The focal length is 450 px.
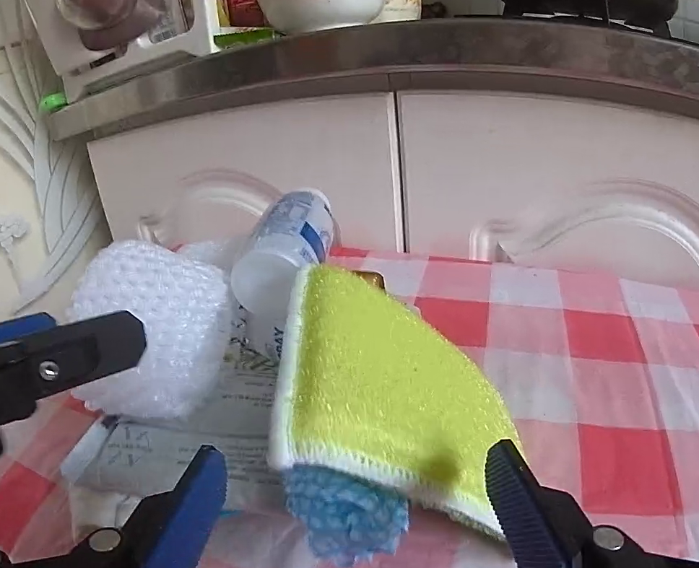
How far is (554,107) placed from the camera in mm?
295

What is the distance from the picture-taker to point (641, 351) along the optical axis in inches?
9.54

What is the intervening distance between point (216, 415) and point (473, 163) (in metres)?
0.27

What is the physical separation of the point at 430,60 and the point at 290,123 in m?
0.14

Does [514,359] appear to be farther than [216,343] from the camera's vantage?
Yes

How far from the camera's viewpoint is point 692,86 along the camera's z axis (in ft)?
0.72

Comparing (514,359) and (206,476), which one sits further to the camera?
(514,359)

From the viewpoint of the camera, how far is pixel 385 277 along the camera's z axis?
0.36 meters

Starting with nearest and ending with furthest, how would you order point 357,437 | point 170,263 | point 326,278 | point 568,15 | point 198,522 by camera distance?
point 198,522 → point 357,437 → point 326,278 → point 170,263 → point 568,15

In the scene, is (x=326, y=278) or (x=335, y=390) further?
(x=326, y=278)

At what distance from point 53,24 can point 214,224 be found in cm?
30.6

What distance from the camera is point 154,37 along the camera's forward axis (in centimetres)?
37.9

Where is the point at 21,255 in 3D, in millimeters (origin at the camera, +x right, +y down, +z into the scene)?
(-448, -53, 485)

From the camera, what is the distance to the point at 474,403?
0.506 ft

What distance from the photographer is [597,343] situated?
0.26m

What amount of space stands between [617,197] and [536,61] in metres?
0.13

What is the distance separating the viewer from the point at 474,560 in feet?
0.49

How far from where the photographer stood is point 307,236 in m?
0.21

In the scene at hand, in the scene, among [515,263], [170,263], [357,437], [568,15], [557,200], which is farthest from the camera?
[568,15]

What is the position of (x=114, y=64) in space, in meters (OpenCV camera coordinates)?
(-0.256, -0.249, 0.395)

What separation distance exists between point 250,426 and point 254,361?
5.4cm

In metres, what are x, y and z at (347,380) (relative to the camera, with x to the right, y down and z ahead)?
(-0.001, 0.028, 0.126)

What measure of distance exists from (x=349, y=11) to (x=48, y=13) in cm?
31.9
